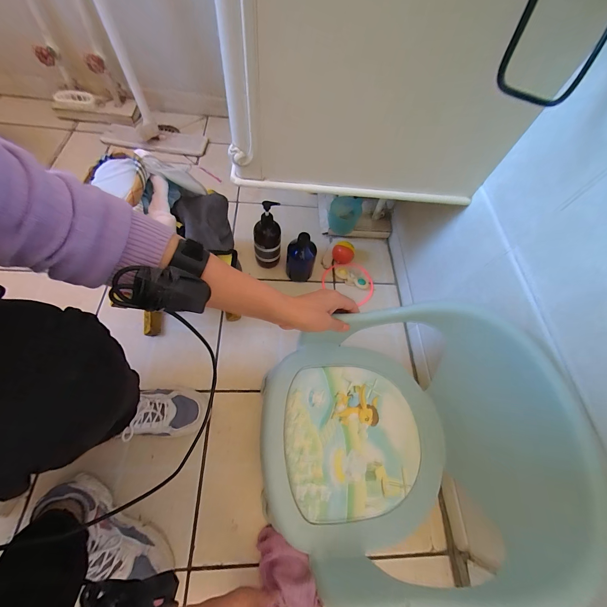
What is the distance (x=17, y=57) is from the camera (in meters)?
0.914

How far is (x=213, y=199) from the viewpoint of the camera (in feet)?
1.808

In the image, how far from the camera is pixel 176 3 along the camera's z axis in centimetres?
84.2

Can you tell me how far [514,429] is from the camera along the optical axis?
14.13 inches

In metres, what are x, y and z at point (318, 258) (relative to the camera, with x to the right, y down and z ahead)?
(0.046, -0.143, 0.872)

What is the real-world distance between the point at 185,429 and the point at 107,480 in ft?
0.544

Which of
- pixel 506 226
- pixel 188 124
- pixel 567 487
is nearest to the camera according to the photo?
pixel 567 487

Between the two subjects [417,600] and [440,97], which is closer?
[417,600]

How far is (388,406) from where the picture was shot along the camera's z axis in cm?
46.6

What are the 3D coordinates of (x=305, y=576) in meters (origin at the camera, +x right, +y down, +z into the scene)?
(0.003, 0.474, 0.475)

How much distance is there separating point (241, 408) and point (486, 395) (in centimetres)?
48.5

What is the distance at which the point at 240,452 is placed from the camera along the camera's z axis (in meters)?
0.593

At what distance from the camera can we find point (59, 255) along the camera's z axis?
0.802 ft

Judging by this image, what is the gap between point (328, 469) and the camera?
1.360ft

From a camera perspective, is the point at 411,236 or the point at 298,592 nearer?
the point at 298,592

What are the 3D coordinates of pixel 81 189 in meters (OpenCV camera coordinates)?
(-0.205, -0.105, 0.253)

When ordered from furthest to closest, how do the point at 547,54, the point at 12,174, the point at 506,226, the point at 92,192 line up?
the point at 506,226
the point at 547,54
the point at 92,192
the point at 12,174

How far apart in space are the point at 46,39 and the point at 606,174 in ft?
5.031

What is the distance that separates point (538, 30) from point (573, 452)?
47.9cm

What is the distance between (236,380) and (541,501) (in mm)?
556

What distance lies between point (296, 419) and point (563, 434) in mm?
340

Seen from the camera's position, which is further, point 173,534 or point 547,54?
point 173,534

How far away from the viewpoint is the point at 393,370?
1.629 ft
